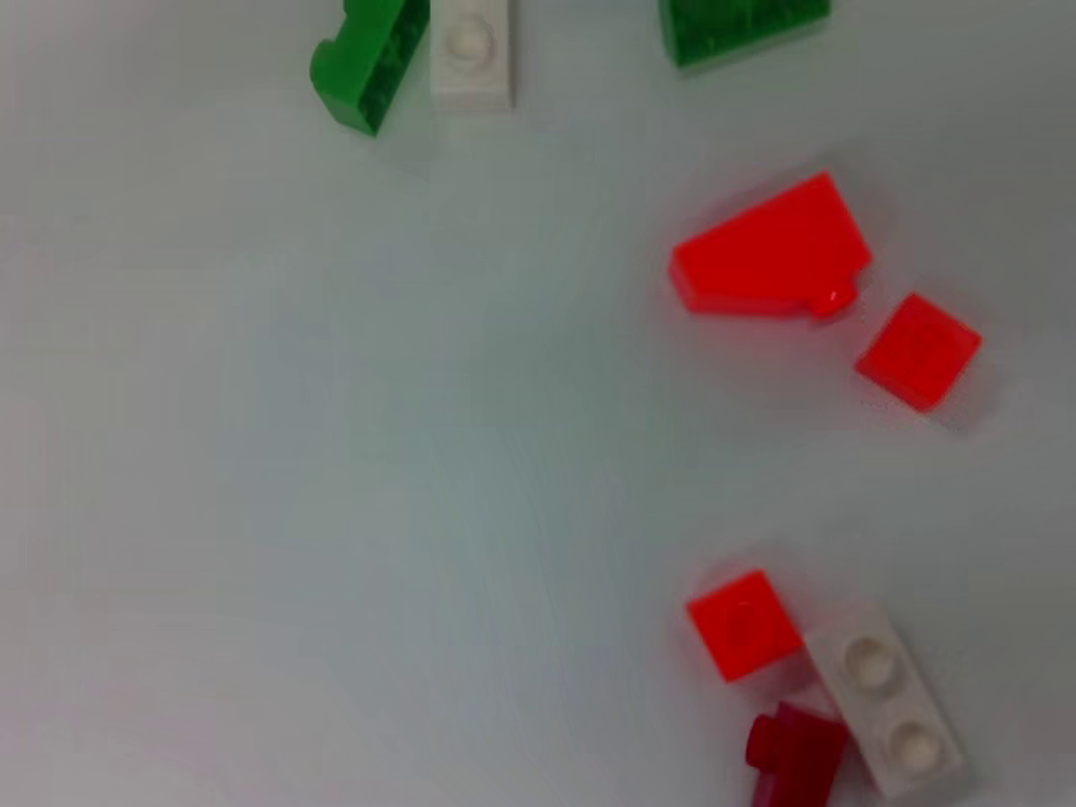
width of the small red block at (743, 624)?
1.6 cm
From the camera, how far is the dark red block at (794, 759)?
17.8 cm
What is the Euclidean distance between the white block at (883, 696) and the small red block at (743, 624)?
2.7 cm
